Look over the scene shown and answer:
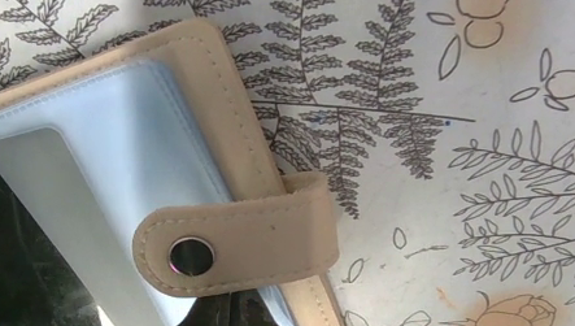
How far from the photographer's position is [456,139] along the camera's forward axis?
0.123 meters

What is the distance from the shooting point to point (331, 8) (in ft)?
0.369

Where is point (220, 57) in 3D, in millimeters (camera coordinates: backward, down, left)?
(-117, -21, 14)

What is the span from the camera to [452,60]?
115 millimetres

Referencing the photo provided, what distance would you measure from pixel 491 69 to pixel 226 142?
55 millimetres

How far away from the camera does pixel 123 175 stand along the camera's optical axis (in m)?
0.133

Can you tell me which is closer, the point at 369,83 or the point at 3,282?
the point at 369,83

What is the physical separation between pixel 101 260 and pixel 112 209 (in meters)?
0.018

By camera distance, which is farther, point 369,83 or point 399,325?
point 399,325

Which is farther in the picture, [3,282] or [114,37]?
[3,282]

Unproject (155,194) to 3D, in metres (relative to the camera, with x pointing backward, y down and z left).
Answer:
(-0.134, 0.008, 0.032)

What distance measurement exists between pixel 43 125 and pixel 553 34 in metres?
0.108

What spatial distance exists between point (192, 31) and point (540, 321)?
0.368ft

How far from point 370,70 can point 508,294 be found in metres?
0.069

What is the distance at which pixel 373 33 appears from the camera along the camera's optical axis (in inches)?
4.48

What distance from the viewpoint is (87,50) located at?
0.123 metres

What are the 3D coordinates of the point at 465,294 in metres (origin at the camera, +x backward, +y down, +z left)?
(-0.145, 0.034, -0.045)

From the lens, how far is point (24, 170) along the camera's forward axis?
0.135 metres

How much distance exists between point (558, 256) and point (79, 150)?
0.116m

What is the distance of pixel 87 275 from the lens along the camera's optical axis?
0.149 m

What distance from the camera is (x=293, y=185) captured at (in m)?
0.133
